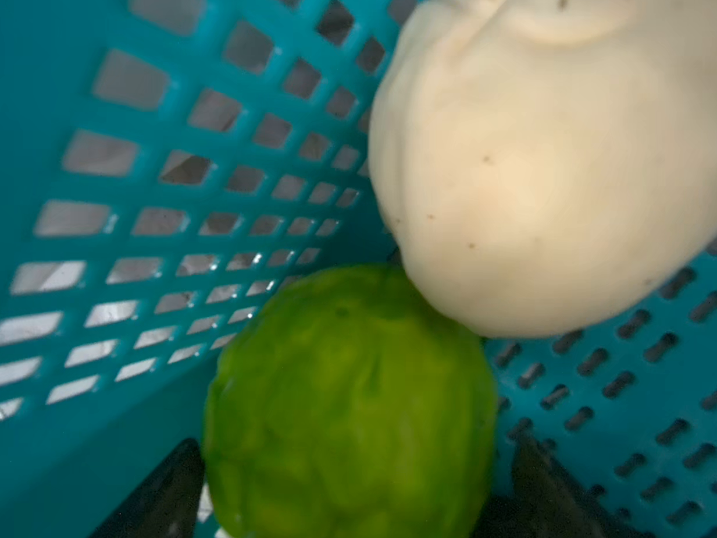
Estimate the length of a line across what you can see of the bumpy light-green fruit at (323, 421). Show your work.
Actual size ≈ 6.6 cm
Edges: (205, 415), (493, 431)
Size in the image = √((493 - 205)² + (431 - 415)²) = 288 px
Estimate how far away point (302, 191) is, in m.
0.094
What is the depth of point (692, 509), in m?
0.112
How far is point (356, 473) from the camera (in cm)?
7.3
